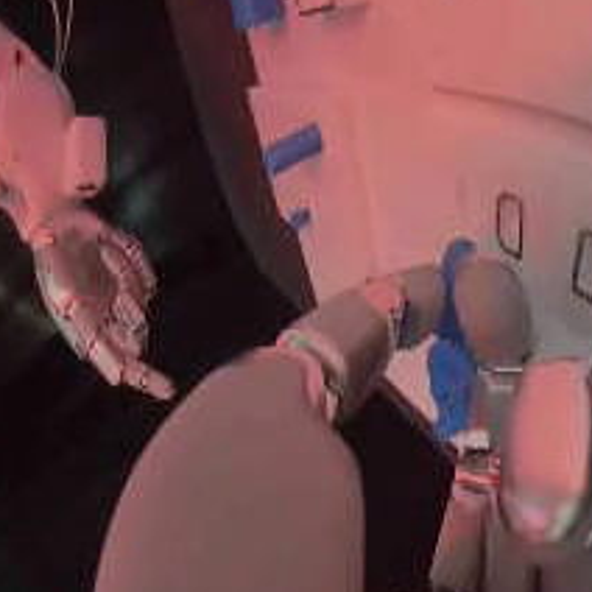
Question: What's the distance from my viewpoint to the spot at (559,171)? Report lengths in centimetres. Just the number.
Answer: 11.1

Question: Depth comparison between the spot at (224,23) and the spot at (582,51): which is farther?
Answer: spot at (224,23)

Question: How much deeper does the spot at (269,71) sit in the image than the spot at (515,15)? Report lengths in centimetres. Just the number.
Answer: 18.9

